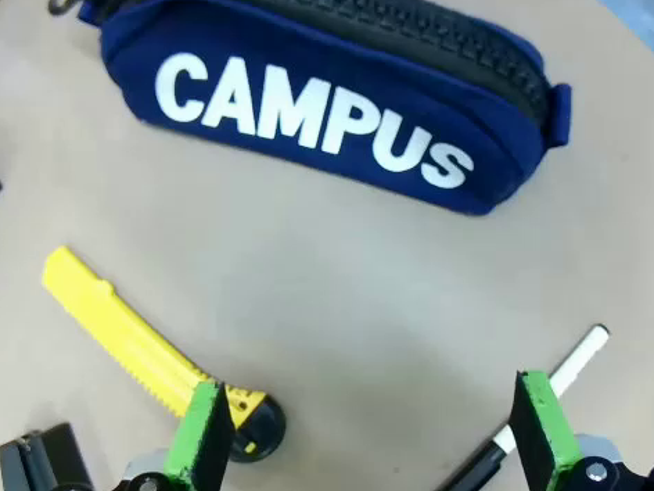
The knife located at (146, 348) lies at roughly 227 mm from the camera.
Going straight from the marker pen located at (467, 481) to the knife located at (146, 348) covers 175 mm.
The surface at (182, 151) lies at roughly 250 mm from the camera.
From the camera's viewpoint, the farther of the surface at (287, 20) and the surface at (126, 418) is the surface at (126, 418).
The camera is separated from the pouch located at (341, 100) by 216 mm.
